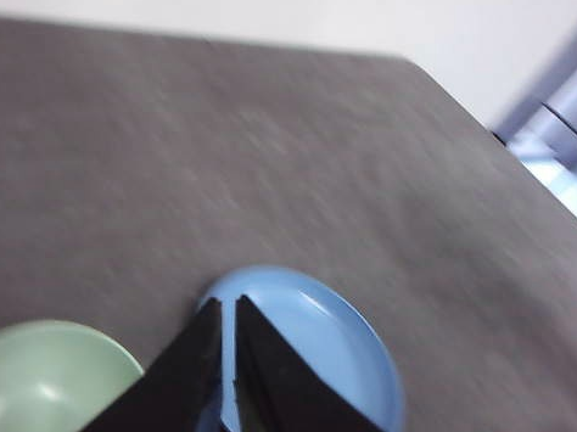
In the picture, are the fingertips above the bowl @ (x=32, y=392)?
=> Yes.
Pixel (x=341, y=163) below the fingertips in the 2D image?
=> No.
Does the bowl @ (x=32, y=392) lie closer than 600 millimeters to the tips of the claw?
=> Yes.
